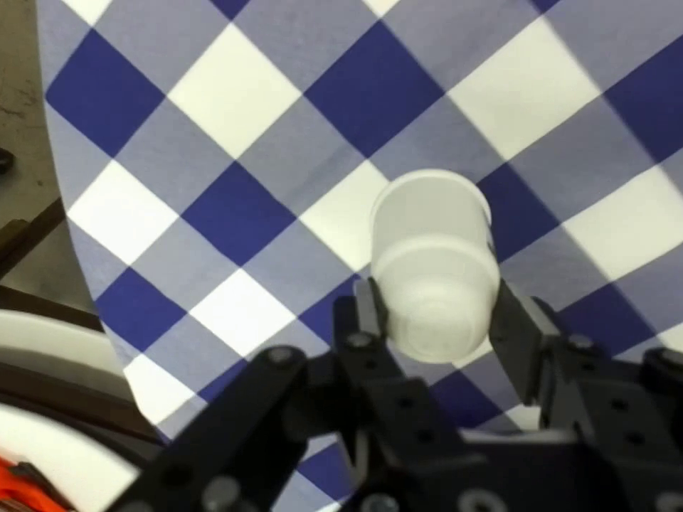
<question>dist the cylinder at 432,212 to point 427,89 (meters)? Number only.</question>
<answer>0.082</answer>
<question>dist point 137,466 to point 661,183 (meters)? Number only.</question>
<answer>0.622</answer>
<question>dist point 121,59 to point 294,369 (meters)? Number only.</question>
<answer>0.183</answer>
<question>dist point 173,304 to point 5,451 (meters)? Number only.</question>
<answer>0.514</answer>
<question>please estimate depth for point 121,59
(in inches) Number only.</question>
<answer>9.1</answer>
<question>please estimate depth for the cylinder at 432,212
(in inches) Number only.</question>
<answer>6.6</answer>
